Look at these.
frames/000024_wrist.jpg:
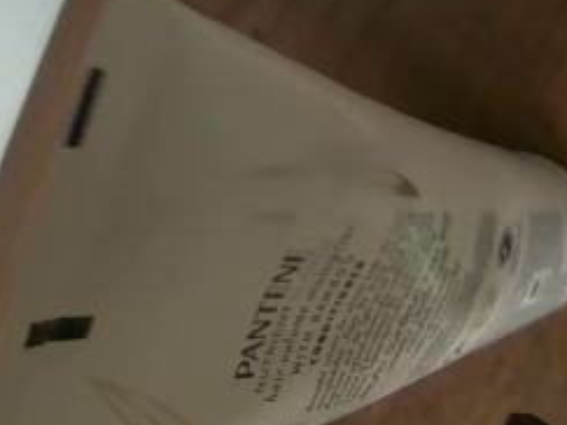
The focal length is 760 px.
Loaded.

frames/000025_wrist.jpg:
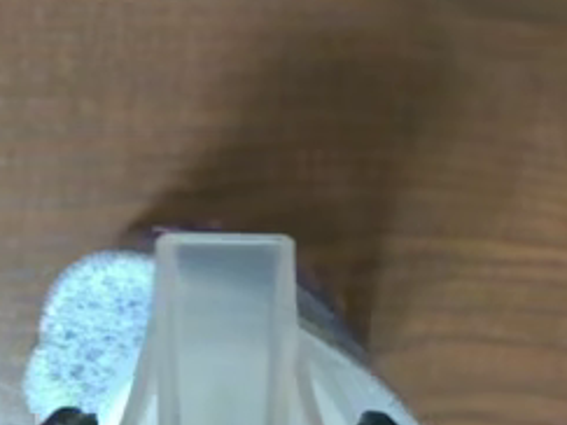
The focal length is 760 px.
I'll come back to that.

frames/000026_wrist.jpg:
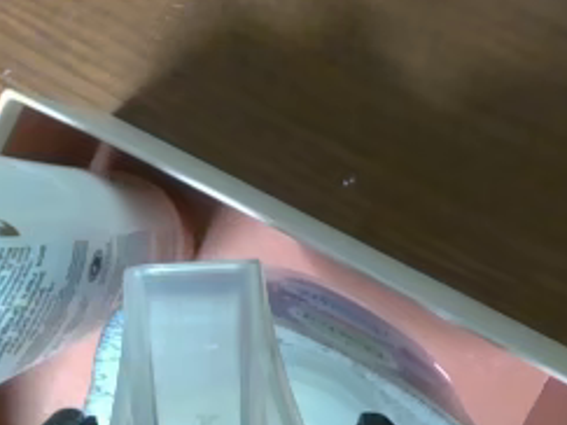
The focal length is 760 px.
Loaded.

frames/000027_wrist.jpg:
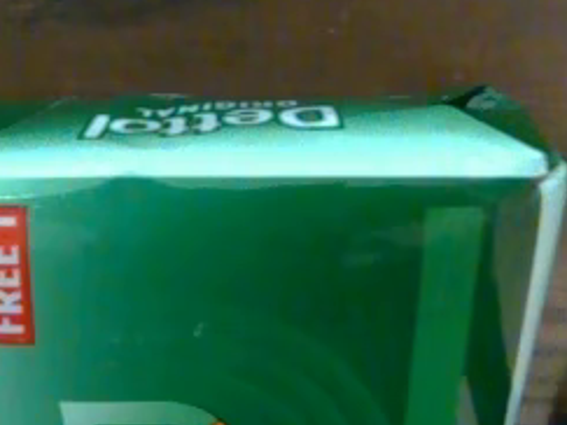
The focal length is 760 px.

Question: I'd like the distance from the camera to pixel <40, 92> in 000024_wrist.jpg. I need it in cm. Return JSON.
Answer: {"estimate_cm": 37.9}

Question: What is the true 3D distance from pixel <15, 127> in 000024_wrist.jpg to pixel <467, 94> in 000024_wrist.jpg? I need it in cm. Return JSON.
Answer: {"estimate_cm": 23.9}

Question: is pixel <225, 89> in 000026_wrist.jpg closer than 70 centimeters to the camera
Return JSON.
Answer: {"estimate": true}

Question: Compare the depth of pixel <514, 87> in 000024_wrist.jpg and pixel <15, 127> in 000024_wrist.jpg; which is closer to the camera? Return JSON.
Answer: {"estimate": "pixel <514, 87> in 000024_wrist.jpg"}

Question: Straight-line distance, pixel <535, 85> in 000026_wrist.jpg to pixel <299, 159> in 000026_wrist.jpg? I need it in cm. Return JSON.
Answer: {"estimate_cm": 8.8}

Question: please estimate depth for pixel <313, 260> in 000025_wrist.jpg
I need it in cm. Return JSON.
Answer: {"estimate_cm": 23.6}

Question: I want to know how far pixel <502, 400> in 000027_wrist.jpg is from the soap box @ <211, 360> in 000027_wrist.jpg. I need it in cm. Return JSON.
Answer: {"estimate_cm": 2.5}

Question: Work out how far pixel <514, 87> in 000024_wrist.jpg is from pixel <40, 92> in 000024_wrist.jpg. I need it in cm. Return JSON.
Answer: {"estimate_cm": 23.6}

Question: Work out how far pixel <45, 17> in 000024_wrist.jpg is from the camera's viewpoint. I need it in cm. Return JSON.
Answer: {"estimate_cm": 36.8}

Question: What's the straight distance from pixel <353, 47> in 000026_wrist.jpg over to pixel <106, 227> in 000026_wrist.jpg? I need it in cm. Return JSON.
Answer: {"estimate_cm": 13.8}

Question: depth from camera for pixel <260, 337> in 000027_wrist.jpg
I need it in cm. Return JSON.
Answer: {"estimate_cm": 5.9}

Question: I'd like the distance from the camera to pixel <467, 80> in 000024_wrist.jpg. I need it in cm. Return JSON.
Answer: {"estimate_cm": 26.5}

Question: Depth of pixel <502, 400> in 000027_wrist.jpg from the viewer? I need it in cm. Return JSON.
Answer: {"estimate_cm": 6.5}

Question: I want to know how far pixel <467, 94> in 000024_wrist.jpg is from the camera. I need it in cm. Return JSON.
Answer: {"estimate_cm": 26.5}

